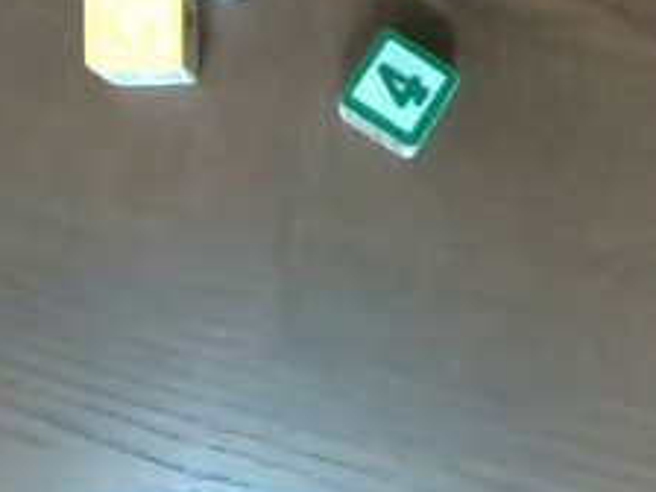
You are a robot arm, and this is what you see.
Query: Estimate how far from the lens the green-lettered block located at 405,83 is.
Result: 307 mm
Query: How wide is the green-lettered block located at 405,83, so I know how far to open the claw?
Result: 30 mm
